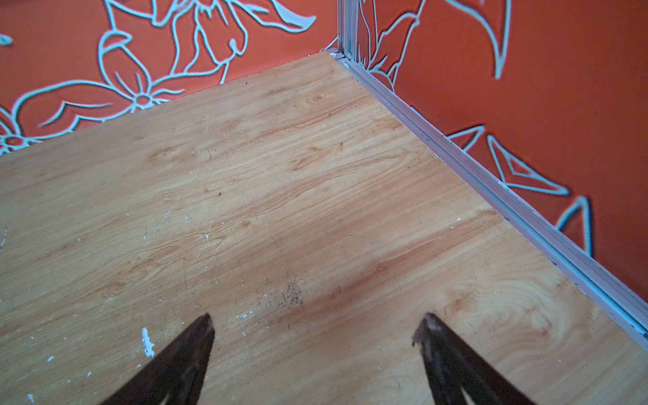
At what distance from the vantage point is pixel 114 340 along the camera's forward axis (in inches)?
8.44

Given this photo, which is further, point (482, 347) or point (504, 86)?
point (504, 86)

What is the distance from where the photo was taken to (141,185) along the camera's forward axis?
328 mm

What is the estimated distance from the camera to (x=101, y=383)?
0.643ft

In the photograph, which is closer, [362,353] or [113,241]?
[362,353]

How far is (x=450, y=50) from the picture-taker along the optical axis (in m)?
0.327

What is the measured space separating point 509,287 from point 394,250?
10.2 cm

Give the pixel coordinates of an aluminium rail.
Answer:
(491, 182)

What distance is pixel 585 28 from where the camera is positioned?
0.666 feet

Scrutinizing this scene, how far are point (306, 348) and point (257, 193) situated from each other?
176mm

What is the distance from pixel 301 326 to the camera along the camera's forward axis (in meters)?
0.205

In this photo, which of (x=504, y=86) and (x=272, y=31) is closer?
(x=504, y=86)

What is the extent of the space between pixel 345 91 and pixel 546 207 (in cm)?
32.7

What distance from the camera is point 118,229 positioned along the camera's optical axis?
11.31 inches

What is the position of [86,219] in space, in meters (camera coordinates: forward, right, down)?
(0.301, -0.305, 0.030)

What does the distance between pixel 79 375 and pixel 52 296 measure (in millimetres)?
100

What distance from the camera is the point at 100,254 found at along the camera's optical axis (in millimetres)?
269

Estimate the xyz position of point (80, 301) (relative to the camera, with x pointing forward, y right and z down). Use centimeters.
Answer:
(23.9, -24.9, 10.5)
